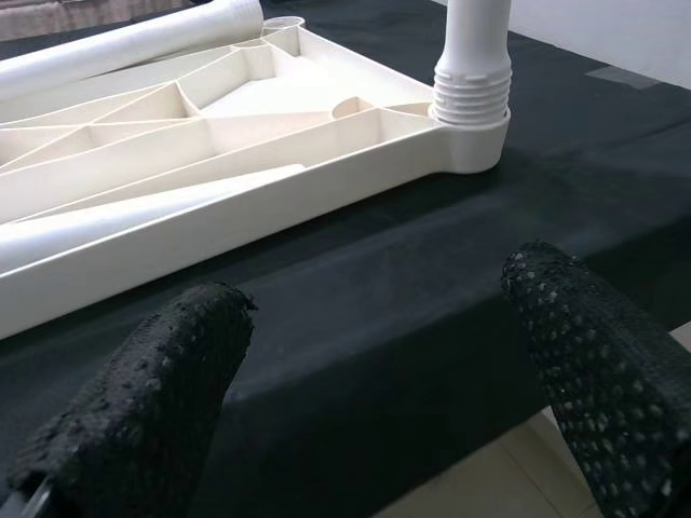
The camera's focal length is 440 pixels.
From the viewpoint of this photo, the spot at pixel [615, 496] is 65 millimetres away.
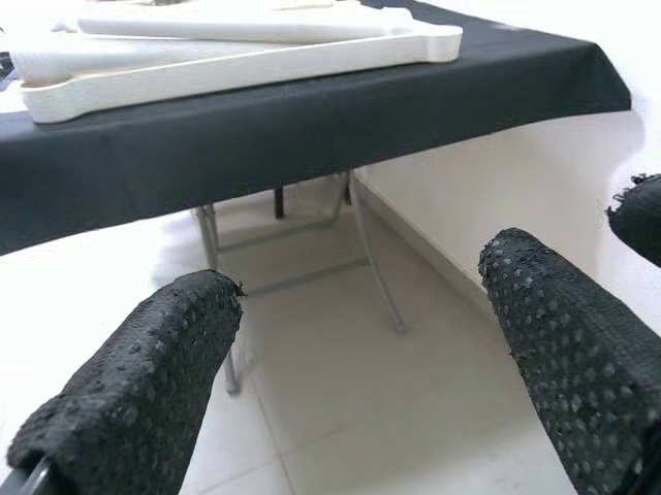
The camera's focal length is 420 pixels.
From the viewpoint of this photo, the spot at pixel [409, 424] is 885 millimetres away.
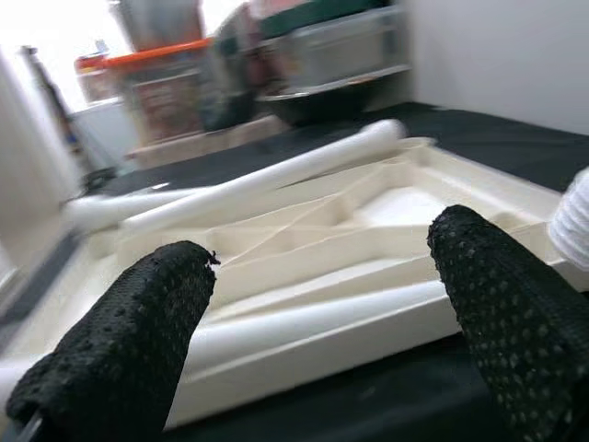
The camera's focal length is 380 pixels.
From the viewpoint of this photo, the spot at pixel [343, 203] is 415 millimetres away.
